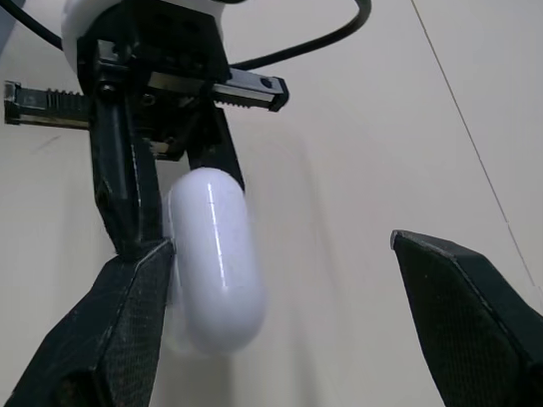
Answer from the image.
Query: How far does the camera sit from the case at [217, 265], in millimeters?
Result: 98 millimeters
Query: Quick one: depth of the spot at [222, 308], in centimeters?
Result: 9.3 centimeters
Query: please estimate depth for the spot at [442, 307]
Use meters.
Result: 0.080 meters
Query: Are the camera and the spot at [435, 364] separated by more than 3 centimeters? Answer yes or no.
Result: Yes
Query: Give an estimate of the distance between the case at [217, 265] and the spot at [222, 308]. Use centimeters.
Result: 1.1 centimeters
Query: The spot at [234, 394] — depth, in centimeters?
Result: 19.1 centimeters
